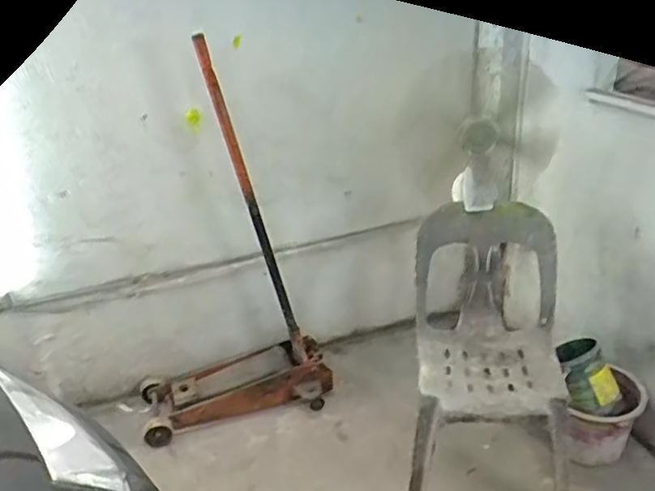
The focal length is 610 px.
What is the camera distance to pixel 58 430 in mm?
898

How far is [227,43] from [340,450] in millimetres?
1368

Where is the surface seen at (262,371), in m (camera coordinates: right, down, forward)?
(-0.228, 0.441, 2.150)

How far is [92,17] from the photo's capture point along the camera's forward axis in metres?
1.657

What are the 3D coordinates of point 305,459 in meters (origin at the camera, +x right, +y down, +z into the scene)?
(-0.074, 0.715, 2.050)

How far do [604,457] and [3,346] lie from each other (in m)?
1.882

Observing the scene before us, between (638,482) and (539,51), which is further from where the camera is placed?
(539,51)

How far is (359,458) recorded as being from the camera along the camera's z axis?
79.57 inches

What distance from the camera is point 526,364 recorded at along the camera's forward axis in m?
1.716

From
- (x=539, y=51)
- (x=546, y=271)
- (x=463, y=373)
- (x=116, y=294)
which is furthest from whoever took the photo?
(x=539, y=51)

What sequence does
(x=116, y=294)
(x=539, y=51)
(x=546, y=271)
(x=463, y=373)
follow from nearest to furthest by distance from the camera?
(x=546, y=271), (x=463, y=373), (x=116, y=294), (x=539, y=51)

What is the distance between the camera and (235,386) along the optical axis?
2126 millimetres

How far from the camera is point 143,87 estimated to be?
1.772 metres

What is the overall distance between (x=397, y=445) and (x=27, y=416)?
1.340 metres

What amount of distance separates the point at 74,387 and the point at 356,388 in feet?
3.307

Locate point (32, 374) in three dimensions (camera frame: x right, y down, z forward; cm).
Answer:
(-96.3, 42.3, 200.9)

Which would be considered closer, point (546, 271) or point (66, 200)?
point (546, 271)

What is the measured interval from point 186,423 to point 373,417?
2.080 ft

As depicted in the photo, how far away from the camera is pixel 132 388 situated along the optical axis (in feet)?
7.243

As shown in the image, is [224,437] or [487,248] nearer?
[487,248]

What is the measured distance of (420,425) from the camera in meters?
1.683

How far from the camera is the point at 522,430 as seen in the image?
6.212ft

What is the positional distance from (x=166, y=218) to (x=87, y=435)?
1158 millimetres
